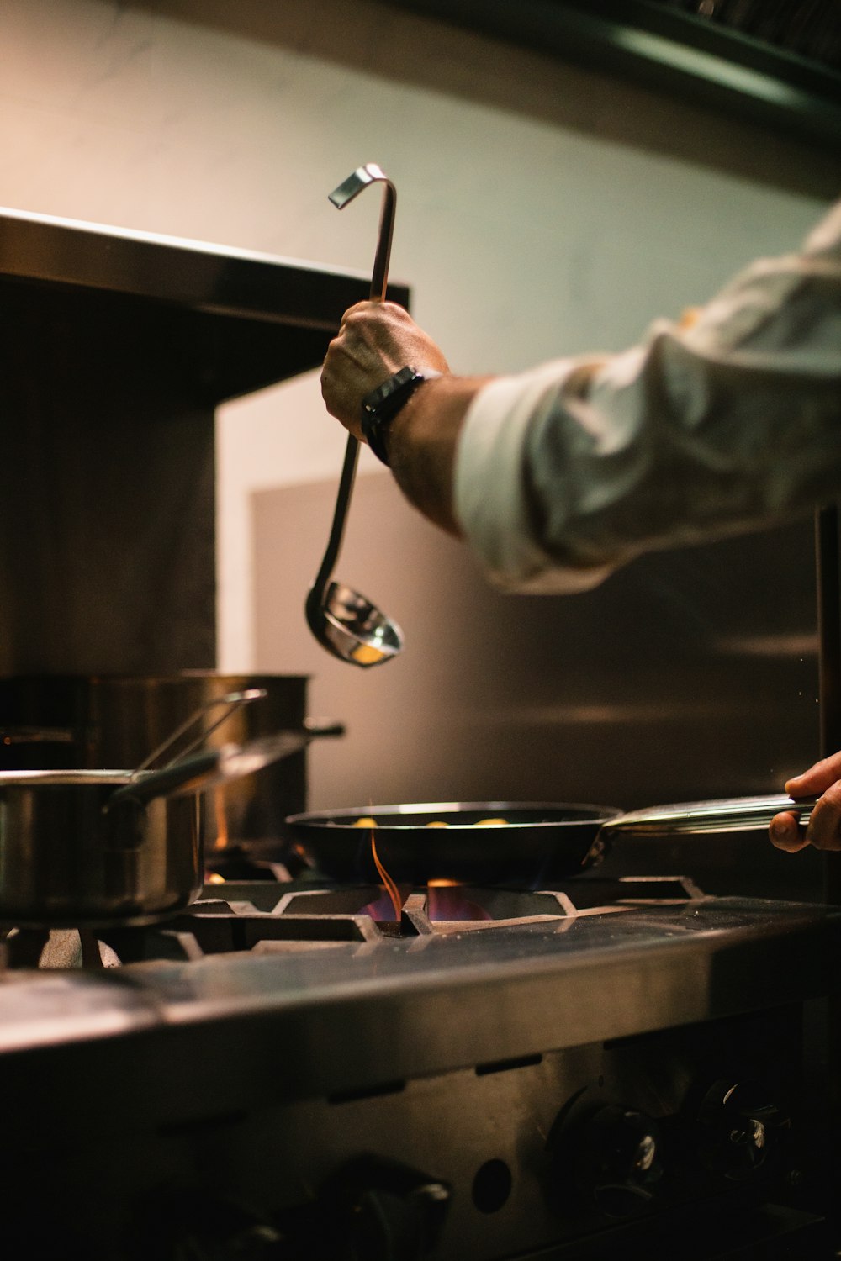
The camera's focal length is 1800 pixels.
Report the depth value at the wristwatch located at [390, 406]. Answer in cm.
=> 98.9 centimeters
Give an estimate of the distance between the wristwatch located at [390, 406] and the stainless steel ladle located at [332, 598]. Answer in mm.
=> 311 millimeters
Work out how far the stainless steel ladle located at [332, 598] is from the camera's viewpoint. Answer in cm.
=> 127.9 centimeters
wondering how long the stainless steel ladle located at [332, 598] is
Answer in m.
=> 0.348 meters
